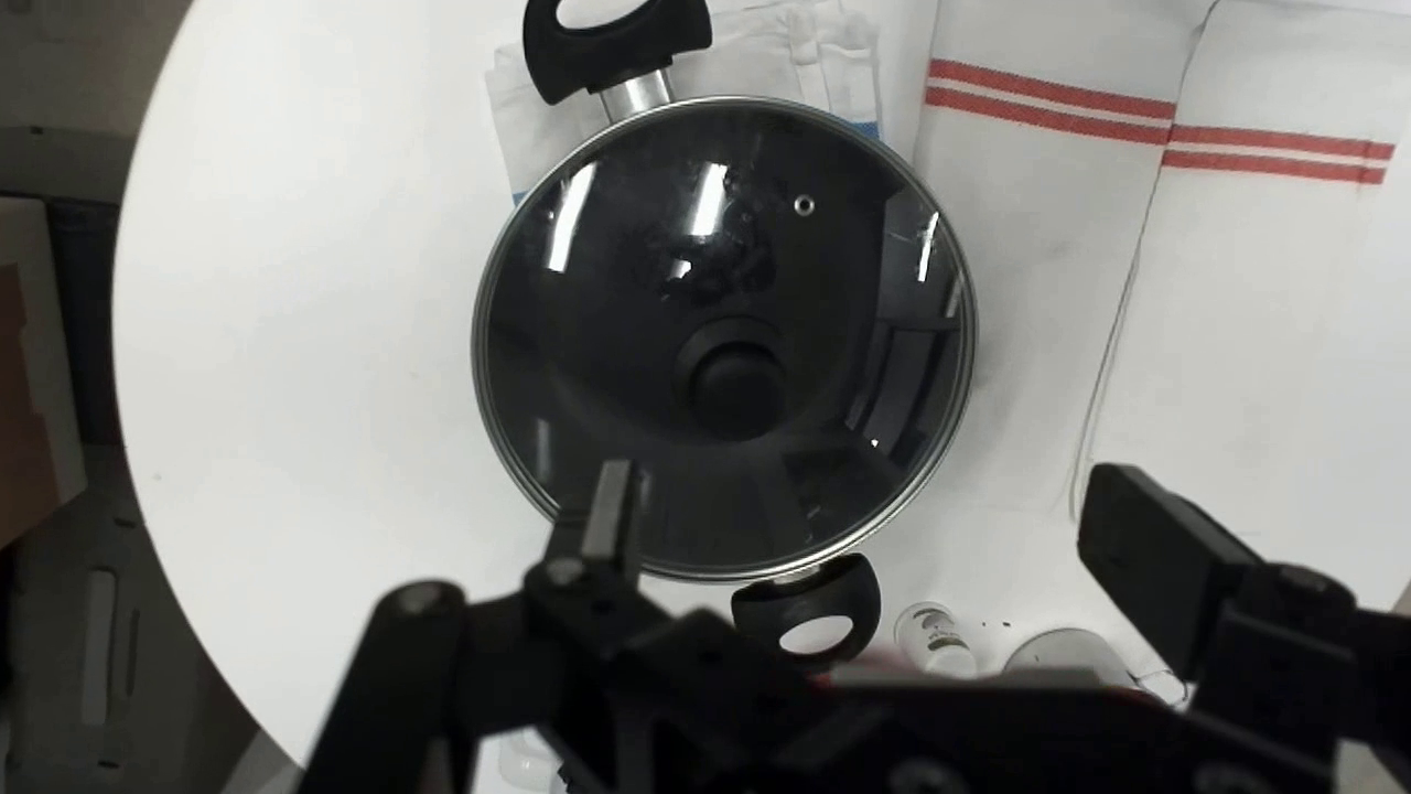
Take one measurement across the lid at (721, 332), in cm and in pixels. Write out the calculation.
True size ≈ 23.7 cm
Opposite edges: (514, 216), (939, 454)
Size in pixels = √((939 − 514)² + (454 − 216)²) = 487 px
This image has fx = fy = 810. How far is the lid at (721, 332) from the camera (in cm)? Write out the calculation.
Depth = focal length × true size / size in pixels = 810 × 23.7 / 487 = 39.4 cm
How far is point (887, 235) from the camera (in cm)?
37.9
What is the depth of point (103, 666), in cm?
100.3
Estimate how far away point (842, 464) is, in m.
0.415
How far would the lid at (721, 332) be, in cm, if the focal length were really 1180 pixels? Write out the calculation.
Depth = focal length × true size / size in pixels = 1180 × 23.7 / 487 = 57.4 cm
